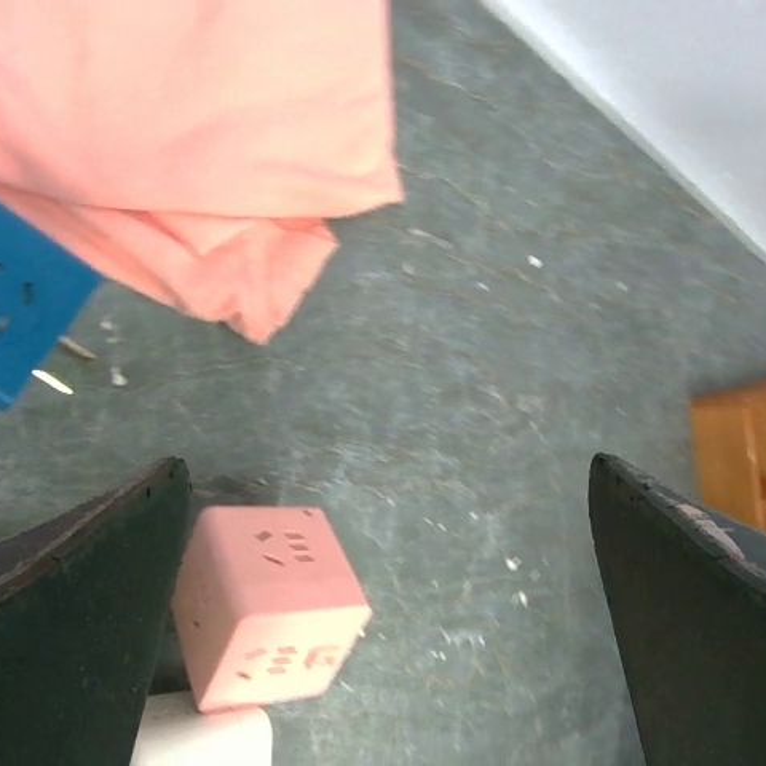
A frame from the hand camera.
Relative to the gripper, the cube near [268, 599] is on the left.
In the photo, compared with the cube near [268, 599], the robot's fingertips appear higher.
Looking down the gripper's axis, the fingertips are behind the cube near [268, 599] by 2.3 centimeters.
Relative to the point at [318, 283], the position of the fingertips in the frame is lower.
